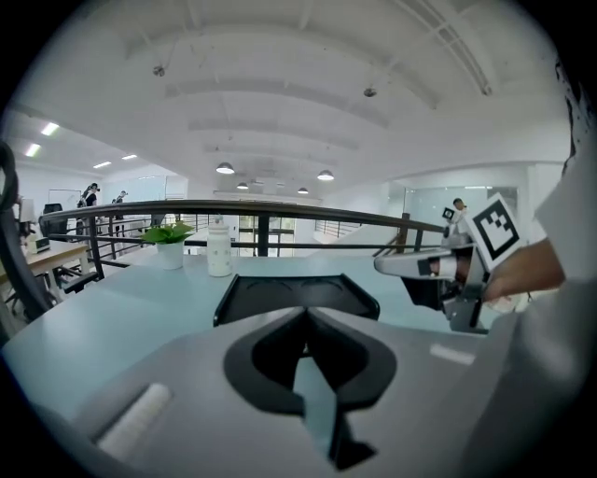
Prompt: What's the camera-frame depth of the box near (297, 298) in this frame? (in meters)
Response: 0.242 m, roughly.

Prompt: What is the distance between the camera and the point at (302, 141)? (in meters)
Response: Around 4.191 m.

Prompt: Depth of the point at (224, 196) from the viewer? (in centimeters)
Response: Close to 601.0 cm.

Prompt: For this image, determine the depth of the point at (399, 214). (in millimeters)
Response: Looks like 4344 mm.

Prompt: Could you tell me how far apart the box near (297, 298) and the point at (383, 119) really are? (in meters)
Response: It's about 4.579 m.

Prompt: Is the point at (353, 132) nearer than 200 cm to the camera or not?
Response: no

